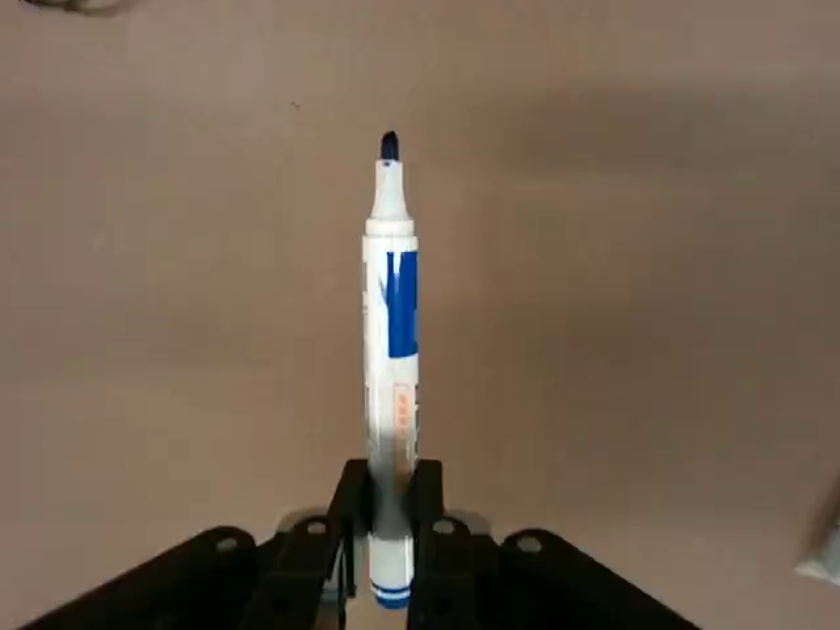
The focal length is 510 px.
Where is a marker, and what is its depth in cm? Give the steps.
Location: (389, 243)
Endpoints: (364, 370), (417, 369)
Span in pixels = sqrt((417 - 364)^2 + (370 - 369)^2) = 53 px
Actual span ≈ 1.4 cm
Depth = focal length * actual span / span in pixels = 510 * 1.4 / 53 = 13.5 cm
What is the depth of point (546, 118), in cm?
22.9
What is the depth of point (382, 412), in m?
0.14
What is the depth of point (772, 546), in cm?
32.2
